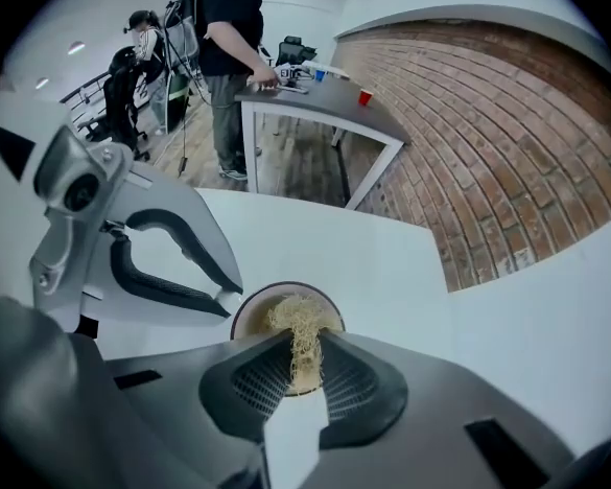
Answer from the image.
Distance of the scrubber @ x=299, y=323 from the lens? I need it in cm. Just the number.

10.1

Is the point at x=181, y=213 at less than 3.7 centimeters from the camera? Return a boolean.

false

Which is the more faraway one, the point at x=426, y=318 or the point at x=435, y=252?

point at x=435, y=252

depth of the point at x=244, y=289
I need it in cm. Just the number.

18.5

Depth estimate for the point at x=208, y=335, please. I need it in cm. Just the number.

15.5

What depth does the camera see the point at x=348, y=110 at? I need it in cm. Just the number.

56.0

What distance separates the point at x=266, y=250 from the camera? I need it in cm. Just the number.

21.1

